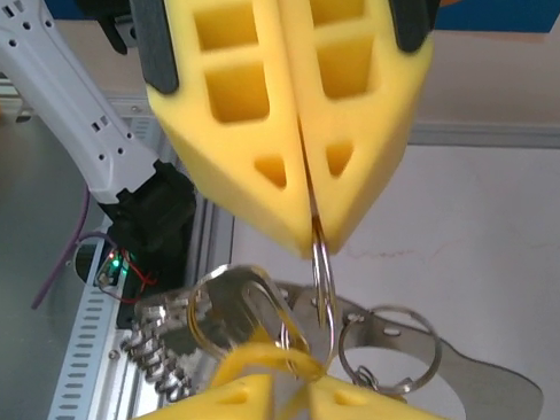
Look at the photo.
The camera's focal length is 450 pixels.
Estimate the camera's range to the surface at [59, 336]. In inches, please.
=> 20 in.
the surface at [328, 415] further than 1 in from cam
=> Yes.
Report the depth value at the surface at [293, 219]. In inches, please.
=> 3 in.
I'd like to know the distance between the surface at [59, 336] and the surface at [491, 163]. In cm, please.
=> 63 cm.
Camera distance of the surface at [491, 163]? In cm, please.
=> 68 cm.
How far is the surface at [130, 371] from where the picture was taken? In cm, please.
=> 48 cm.
